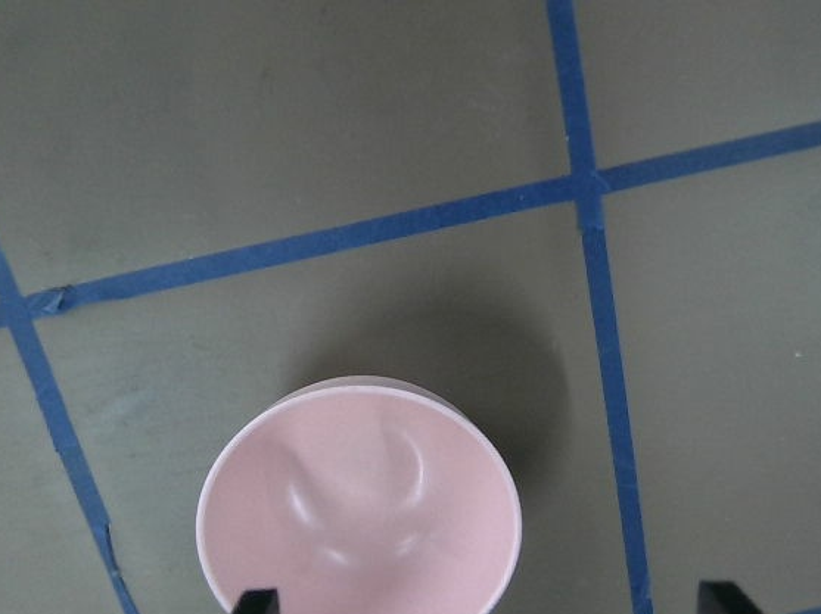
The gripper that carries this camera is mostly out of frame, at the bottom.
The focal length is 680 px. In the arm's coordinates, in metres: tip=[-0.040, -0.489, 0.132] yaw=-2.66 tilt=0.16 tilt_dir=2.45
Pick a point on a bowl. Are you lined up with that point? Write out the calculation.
Bowl: pixel (358, 547)
Spot straight below the gripper: (447, 432)
Gap right in the image ~ -0.040 m
Gap up in the image ~ -0.063 m
Image right, in the arm's axes = (cos(yaw), sin(yaw)) = (cos(-2.66), sin(-2.66)) = (-0.886, -0.463)
Image up, in the arm's axes = (-sin(yaw), cos(yaw)) = (0.463, -0.886)
Move = gap right * image right + gap up * image up = -0.040 * (-0.886, -0.463) + (-0.063) * (0.463, -0.886) = (0.006, 0.074) m
New position = tip + move = (-0.040, -0.489) + (0.006, 0.074) = (-0.034, -0.415) m
Length of the move = sqrt(0.006**2 + 0.074**2) = 0.074 m
Lined up (within 0.02 m)? 0.074 >= 0.02, so no
